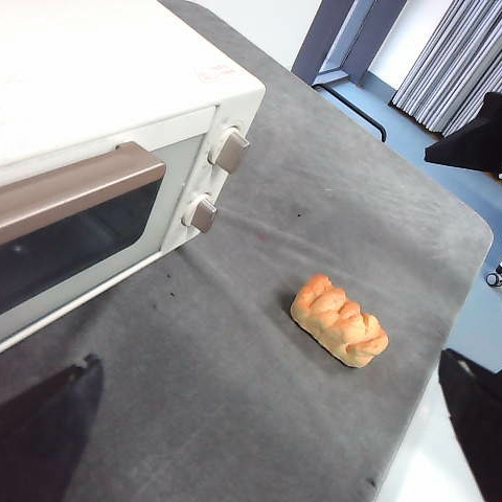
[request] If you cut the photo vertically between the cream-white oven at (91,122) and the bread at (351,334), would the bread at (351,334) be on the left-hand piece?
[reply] no
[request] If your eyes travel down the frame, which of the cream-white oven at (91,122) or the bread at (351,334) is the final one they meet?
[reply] the bread
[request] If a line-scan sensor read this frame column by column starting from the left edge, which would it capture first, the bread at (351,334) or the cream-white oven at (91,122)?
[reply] the cream-white oven
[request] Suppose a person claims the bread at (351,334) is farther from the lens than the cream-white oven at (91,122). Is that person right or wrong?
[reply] right
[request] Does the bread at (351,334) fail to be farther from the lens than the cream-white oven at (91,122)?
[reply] no
